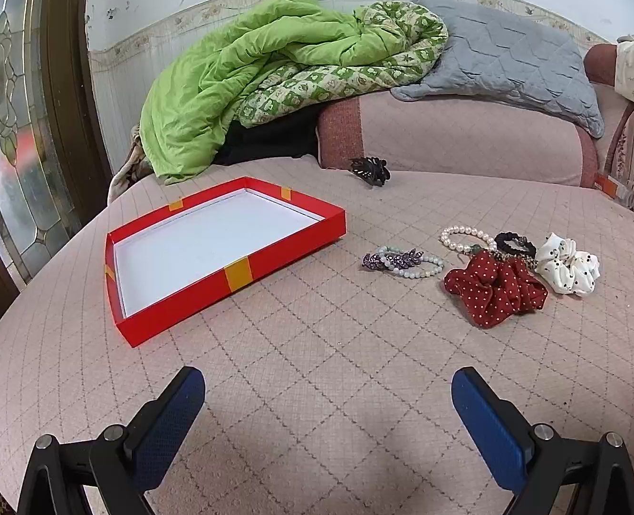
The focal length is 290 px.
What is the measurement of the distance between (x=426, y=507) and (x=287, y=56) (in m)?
0.860

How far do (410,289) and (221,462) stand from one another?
0.711ft

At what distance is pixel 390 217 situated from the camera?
15.52 inches

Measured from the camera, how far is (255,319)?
243mm

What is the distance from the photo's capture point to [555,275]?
0.237 m

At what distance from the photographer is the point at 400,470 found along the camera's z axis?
0.408ft

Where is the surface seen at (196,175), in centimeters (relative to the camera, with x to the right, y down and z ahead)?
(-28.0, -19.5, 62.4)

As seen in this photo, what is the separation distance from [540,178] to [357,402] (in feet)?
2.449

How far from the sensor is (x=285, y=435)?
15.0cm

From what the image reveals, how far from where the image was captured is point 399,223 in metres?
0.380

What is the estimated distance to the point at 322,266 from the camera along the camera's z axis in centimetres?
30.8

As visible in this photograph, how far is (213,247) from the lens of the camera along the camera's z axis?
13.47 inches

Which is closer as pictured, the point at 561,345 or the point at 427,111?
the point at 561,345

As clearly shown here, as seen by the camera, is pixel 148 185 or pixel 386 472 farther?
pixel 148 185

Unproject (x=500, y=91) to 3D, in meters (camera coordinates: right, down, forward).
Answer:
(0.437, -0.422, 0.527)

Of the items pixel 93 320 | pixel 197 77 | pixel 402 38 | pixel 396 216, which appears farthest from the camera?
pixel 197 77

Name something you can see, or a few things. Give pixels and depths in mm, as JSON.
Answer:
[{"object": "quilted bed", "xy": [331, 370], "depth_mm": 193}, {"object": "red tray", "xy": [235, 271], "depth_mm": 262}]

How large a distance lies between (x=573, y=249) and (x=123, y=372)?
0.479 meters
